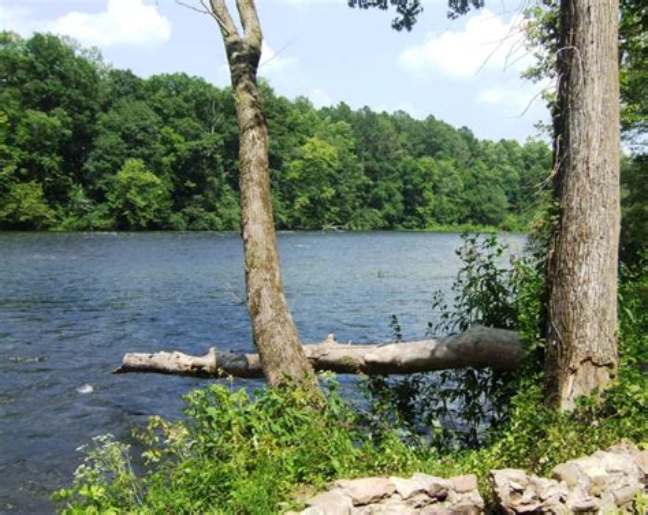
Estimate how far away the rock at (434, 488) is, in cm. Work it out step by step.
Edges: (412, 475), (451, 489)
Real size ~ 32.9 cm
Size in pixels = sqrt((451 - 412)**2 + (489 - 475)**2) = 41 px
Focal length ~ 610 px
Distance = focal length * real size / size in pixels = 610 * 32.9 / 41 = 489.5 cm
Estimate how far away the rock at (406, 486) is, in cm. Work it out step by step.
Edges: (394, 487), (424, 487)
Real size ~ 23.2 cm
Size in pixels = 424 - 394 = 30 px
Distance = focal length * real size / size in pixels = 610 * 23.2 / 30 = 471.7 cm
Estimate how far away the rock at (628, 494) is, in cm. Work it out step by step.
Edges: (614, 500), (644, 486)
Real size ~ 26.6 cm
Size in pixels = sqrt((644 - 614)**2 + (500 - 486)**2) = 33 px
Distance = focal length * real size / size in pixels = 610 * 26.6 / 33 = 491.7 cm
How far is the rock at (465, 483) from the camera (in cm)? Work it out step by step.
Edges: (450, 482), (477, 478)
Real size ~ 22.2 cm
Size in pixels = sqrt((477 - 450)**2 + (482 - 478)**2) = 27 px
Distance = focal length * real size / size in pixels = 610 * 22.2 / 27 = 501.6 cm
